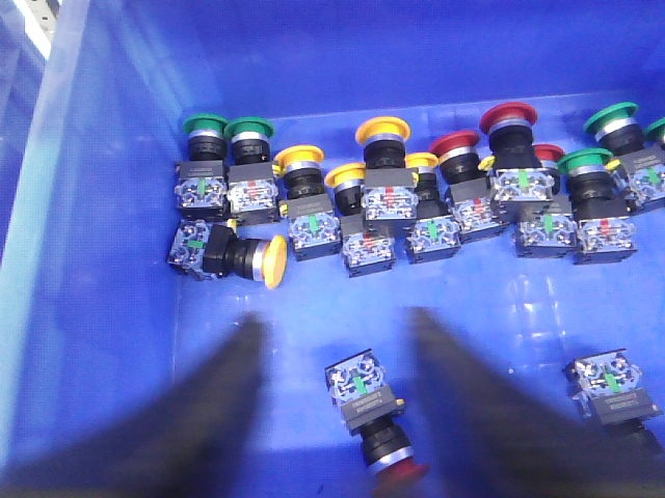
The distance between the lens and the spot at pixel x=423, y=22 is 0.333 m.
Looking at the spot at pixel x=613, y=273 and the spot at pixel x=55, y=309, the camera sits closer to the spot at pixel x=55, y=309.
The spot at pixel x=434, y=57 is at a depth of 0.363 m.
